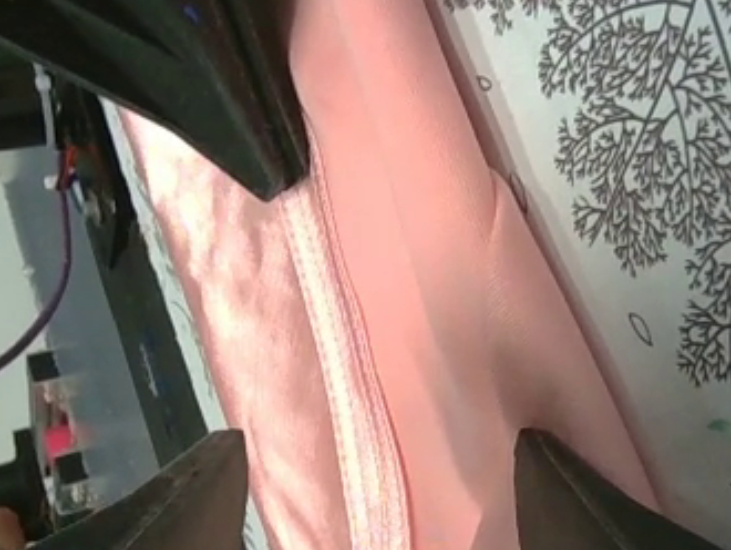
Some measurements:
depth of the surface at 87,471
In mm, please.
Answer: 818
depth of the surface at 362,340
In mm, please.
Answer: 195
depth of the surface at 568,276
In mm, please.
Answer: 138
